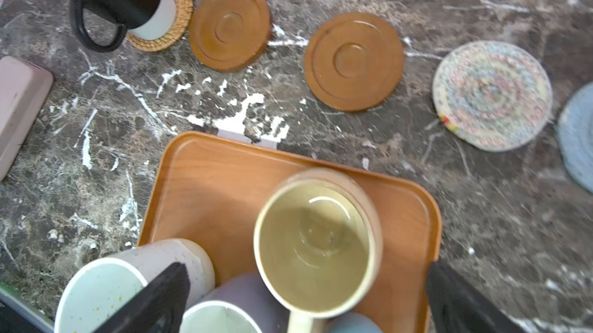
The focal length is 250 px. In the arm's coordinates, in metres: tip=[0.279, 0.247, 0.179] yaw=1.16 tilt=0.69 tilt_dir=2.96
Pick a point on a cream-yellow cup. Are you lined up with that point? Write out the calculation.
Cream-yellow cup: at (318, 243)
Where the gripper would land, going straight down: (333, 221)
Gap right in the picture ≈ -0.016 m
Gap up in the picture ≈ -0.021 m
Picture right, in the arm's axes = (cos(yaw), sin(yaw)) = (cos(1.16), sin(1.16)) = (0.399, 0.917)
Picture up, in the arm's axes = (-sin(yaw), cos(yaw)) = (-0.917, 0.399)
Move = gap right · picture right + gap up · picture up = -0.016 · (0.399, 0.917) + (-0.021) · (-0.917, 0.399) = (0.013, -0.023) m
New position = tip + move = (0.279, 0.247) + (0.013, -0.023) = (0.292, 0.224) m
Length of the move = √(0.013² + (-0.023)²) = 0.026 m
Lined up (within 0.02 m)? 0.026 ≥ 0.02, so no
